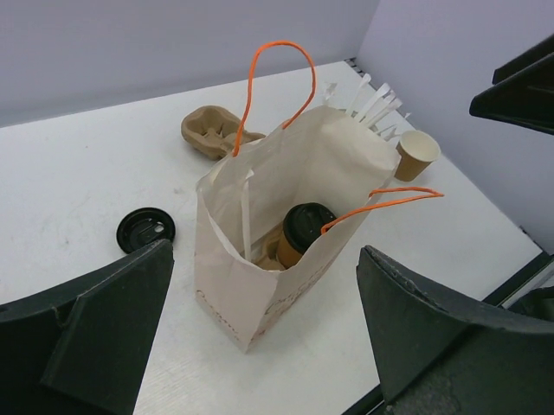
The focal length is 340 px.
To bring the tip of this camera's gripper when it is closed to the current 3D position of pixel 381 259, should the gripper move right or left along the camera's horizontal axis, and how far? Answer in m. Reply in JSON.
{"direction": "right", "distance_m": 0.042}

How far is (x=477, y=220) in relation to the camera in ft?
2.38

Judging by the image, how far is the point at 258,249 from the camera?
561mm

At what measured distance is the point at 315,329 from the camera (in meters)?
0.53

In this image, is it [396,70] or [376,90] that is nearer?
[396,70]

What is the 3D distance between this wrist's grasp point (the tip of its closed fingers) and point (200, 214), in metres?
0.18

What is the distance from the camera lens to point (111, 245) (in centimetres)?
53.9

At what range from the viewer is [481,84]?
2.462 ft

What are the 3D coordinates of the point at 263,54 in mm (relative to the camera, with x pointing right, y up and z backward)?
(-28, 383, -823)

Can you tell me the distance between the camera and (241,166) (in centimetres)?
36.7

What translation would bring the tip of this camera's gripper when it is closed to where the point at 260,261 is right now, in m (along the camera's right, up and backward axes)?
(-0.019, -0.062, -0.387)

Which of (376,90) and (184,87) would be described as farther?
(376,90)

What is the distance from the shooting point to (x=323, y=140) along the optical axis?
439 mm

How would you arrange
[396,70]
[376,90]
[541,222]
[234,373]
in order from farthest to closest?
[376,90], [396,70], [541,222], [234,373]

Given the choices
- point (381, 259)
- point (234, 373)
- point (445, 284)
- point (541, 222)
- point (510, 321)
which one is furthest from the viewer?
point (541, 222)

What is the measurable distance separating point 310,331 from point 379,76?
0.78m

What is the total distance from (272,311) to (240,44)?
0.64 metres

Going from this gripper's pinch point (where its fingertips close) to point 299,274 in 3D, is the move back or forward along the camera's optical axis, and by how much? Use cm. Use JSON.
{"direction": "forward", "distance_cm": 17.3}

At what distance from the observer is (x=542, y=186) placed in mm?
712

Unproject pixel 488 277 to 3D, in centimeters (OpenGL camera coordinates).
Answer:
(41.0, -12.6, -64.7)

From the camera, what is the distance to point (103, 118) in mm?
684

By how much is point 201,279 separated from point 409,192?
50.9 centimetres

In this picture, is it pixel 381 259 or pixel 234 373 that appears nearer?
pixel 381 259

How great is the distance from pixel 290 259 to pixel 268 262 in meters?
0.05

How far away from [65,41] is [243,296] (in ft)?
1.82

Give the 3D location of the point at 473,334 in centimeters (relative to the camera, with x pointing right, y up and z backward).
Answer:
(3.6, -2.2, -6.1)

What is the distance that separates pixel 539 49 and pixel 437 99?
2.083 ft
